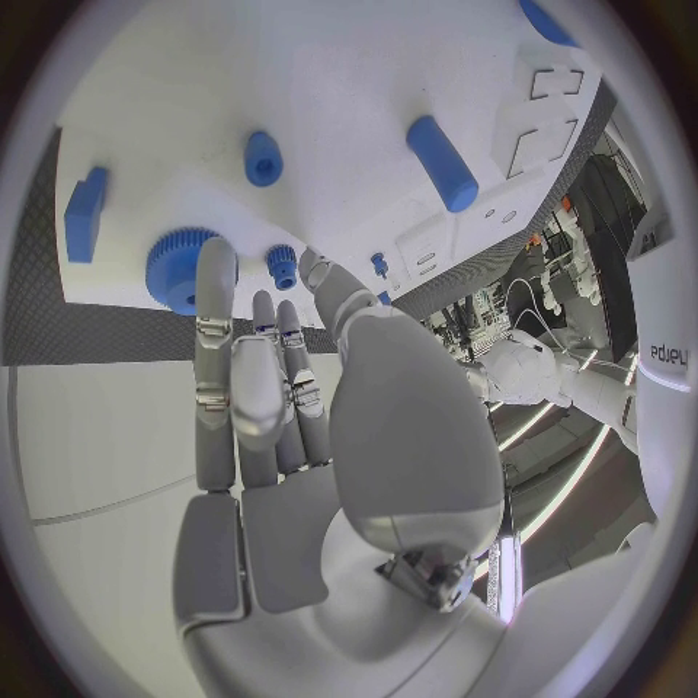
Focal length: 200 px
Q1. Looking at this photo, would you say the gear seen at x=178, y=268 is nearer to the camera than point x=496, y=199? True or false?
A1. true

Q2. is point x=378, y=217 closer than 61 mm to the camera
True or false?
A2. false

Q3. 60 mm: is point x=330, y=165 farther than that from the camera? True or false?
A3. true

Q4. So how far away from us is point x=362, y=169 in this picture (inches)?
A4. The depth is 3.6 in.

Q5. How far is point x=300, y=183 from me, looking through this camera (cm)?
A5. 9.0 cm from the camera.

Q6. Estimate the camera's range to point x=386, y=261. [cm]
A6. Approximately 21.1 cm.

